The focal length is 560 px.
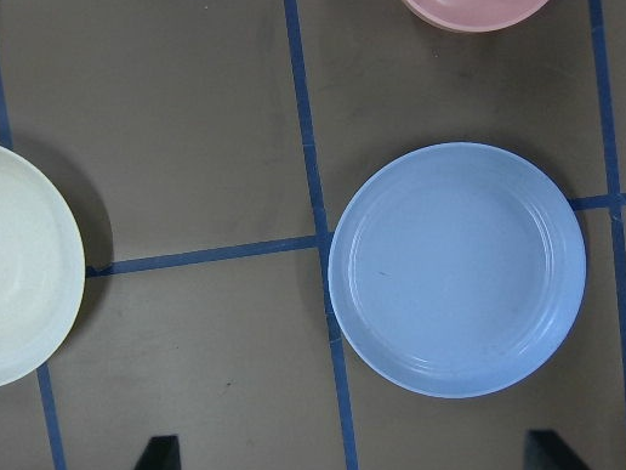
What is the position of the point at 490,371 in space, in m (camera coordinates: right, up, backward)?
(0.144, -0.110, -0.459)

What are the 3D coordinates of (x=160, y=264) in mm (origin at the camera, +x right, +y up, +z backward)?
(-126, -24, -466)

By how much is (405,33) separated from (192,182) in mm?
210

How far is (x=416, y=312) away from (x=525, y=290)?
90 millimetres

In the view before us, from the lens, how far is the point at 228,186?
0.462m

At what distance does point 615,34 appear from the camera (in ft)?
1.485

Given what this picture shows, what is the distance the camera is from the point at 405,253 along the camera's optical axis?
1.503ft

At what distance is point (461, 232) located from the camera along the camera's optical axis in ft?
1.501

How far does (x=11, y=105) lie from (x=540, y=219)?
437mm

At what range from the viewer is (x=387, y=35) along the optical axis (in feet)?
1.488

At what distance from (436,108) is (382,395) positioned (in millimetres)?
241

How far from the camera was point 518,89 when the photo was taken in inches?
17.96

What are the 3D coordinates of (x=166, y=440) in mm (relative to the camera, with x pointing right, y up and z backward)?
(-36, -51, -140)

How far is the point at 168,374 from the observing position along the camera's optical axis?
18.64 inches

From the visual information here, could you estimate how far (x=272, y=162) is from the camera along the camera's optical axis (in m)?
0.461

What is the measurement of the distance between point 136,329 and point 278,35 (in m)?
0.268

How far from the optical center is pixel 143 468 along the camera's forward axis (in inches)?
4.99

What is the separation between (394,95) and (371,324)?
0.186 meters
